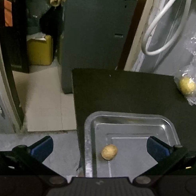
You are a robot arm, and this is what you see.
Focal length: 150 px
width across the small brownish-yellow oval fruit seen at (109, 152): 3.0 centimeters
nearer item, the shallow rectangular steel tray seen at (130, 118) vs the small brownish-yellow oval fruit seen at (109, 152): The small brownish-yellow oval fruit
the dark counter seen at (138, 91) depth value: 39.6 centimeters
